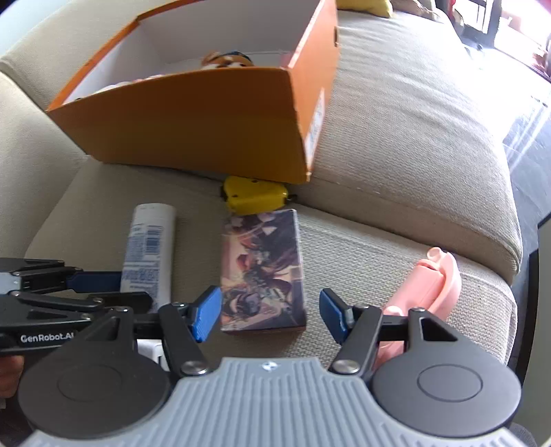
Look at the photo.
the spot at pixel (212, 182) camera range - 25 centimeters
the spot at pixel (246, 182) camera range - 22 centimeters
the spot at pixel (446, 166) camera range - 20 centimeters
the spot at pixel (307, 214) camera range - 22 centimeters
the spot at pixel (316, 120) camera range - 19 centimeters
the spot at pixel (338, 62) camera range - 27 centimeters
